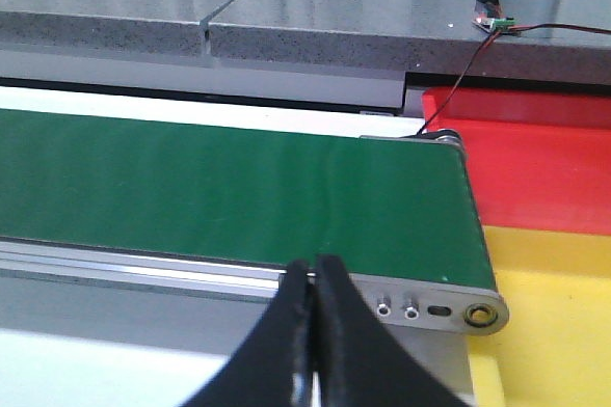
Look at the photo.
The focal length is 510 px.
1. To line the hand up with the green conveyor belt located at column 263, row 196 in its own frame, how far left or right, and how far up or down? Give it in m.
Left by 0.033 m, down by 0.064 m.
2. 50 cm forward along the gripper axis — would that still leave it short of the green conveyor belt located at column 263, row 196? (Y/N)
N.
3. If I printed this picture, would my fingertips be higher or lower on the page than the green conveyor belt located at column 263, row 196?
Lower.
